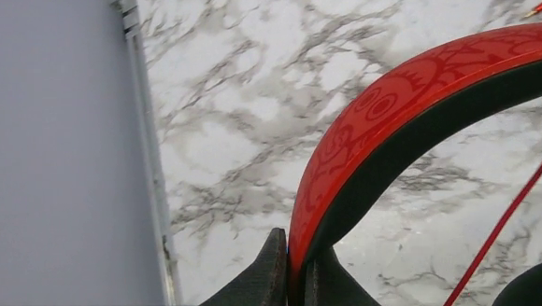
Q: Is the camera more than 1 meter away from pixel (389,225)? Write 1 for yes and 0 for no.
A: 0
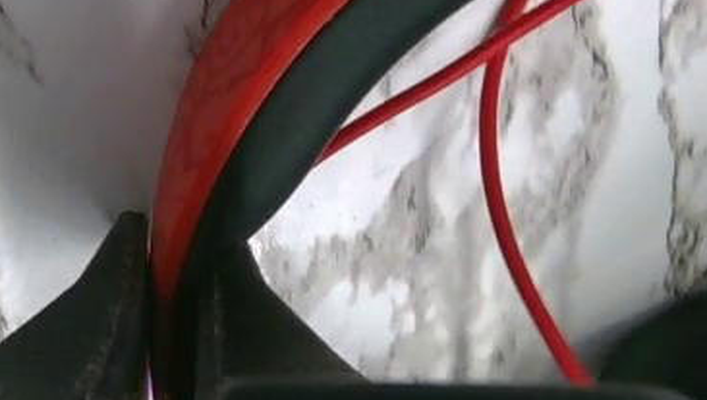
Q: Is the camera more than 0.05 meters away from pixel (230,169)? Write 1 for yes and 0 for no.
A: 1
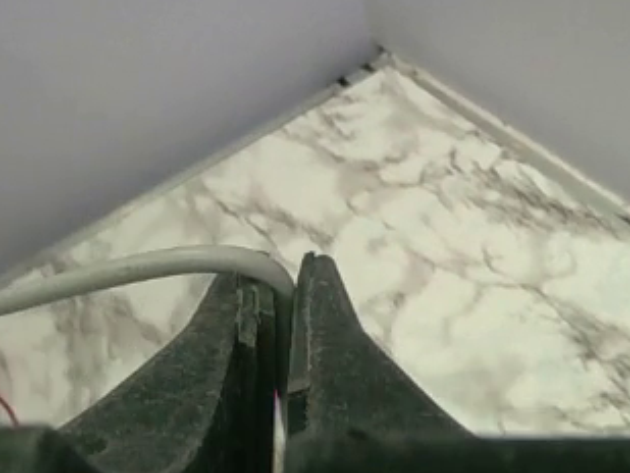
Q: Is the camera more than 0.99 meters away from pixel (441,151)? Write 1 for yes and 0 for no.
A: 0
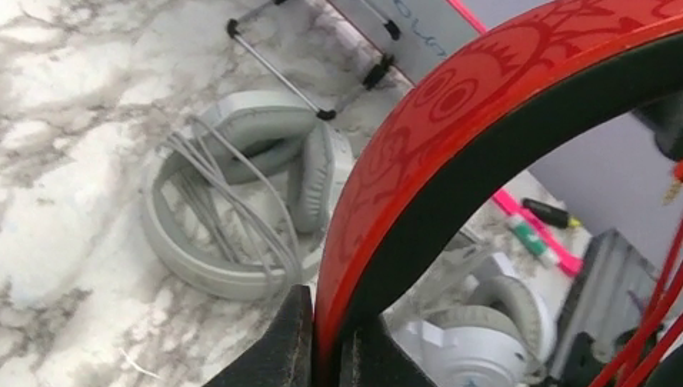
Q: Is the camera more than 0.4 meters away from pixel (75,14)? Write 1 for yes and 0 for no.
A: 1
